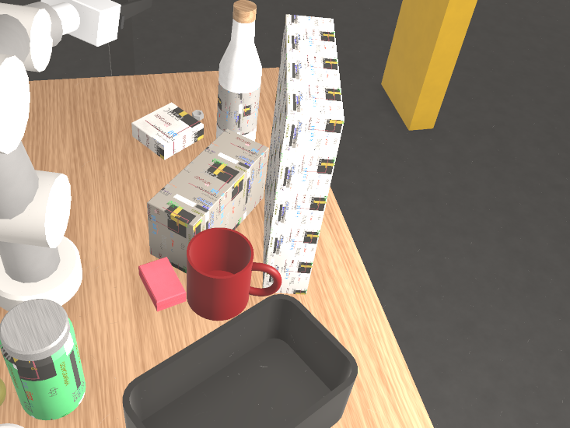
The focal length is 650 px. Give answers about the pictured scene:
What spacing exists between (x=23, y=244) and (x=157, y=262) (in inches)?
6.46

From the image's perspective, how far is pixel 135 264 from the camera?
0.818m

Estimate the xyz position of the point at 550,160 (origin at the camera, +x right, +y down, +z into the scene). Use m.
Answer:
(0.993, -0.200, 2.439)

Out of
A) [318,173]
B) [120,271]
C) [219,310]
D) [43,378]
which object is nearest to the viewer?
[43,378]

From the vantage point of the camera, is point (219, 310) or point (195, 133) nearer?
point (219, 310)

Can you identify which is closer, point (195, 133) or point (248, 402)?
point (248, 402)

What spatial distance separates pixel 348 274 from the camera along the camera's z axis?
845mm

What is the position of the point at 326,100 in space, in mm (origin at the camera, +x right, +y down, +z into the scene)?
(40, -111, 634)

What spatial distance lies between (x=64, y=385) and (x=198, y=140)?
46.8 centimetres

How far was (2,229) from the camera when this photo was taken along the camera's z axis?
662 millimetres

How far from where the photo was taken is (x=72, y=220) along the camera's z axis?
0.857 meters

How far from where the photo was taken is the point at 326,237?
2.906ft

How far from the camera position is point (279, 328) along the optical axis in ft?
2.451

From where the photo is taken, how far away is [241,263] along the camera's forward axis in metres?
0.794

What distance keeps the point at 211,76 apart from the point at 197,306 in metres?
0.495

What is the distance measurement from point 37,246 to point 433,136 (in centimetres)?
197.3

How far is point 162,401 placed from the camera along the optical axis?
0.677 metres
